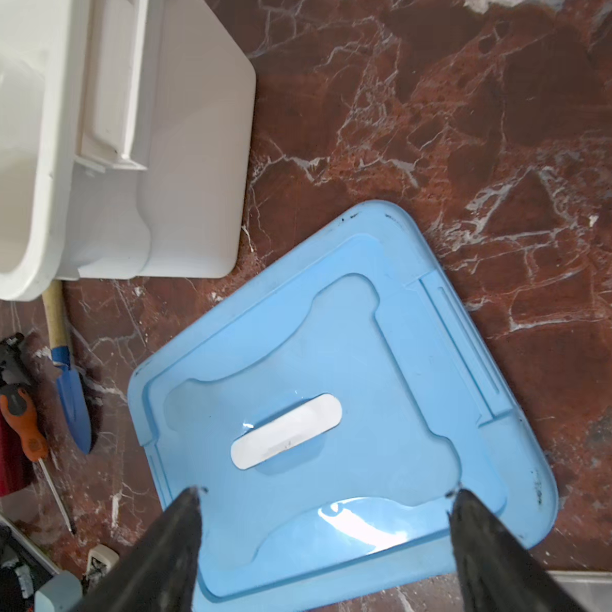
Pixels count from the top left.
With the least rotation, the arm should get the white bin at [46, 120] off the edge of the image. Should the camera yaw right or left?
right
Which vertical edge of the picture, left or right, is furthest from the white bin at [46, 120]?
right
